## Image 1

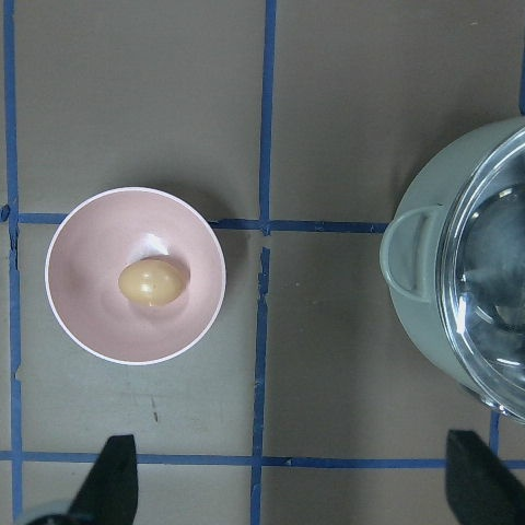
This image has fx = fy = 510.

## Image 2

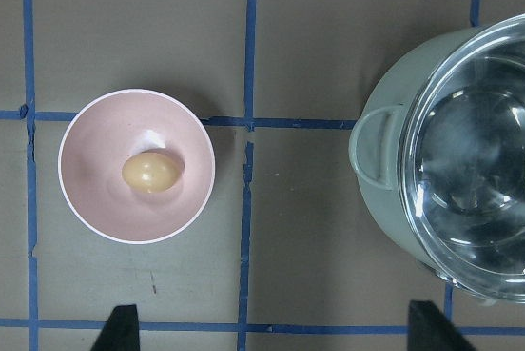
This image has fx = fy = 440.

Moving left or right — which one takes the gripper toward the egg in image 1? Left.
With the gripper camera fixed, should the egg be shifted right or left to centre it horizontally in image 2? Right.
